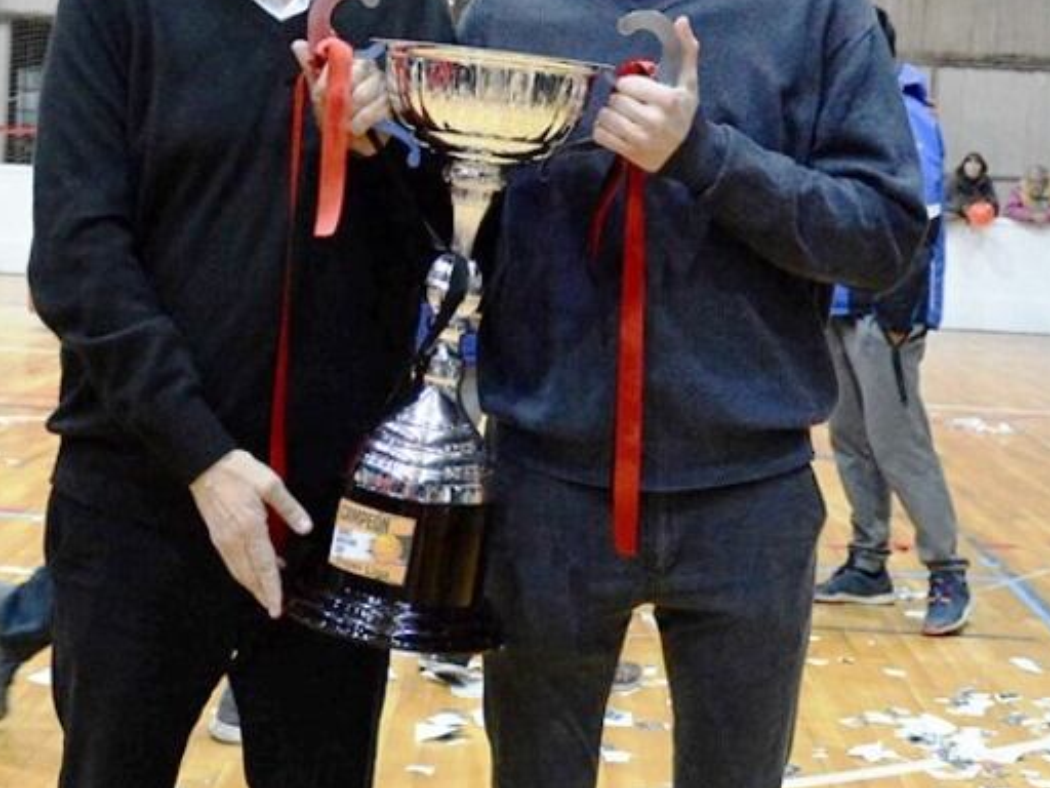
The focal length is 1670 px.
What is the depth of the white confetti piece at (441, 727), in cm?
344.6
